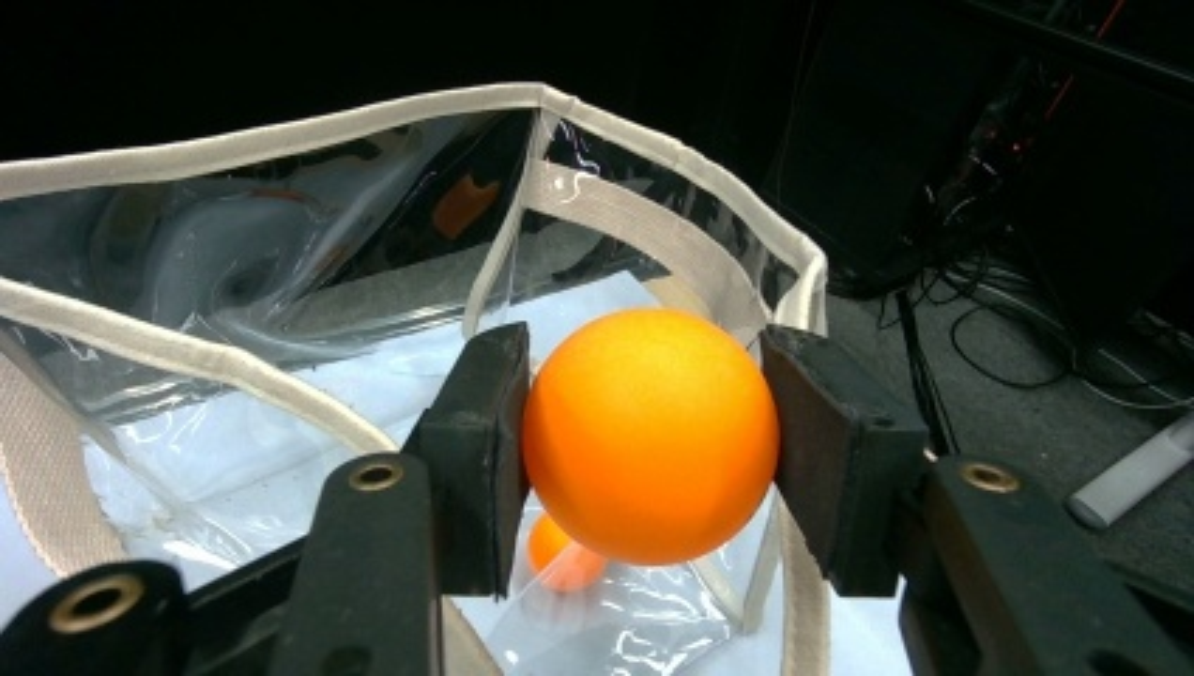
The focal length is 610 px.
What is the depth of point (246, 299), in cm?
25.4
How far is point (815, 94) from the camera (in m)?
1.325
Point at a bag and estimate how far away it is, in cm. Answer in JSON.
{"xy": [260, 274], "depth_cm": 24.9}
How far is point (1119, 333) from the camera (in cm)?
150.7
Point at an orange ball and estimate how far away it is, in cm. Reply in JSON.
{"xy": [578, 567], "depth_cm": 29.1}
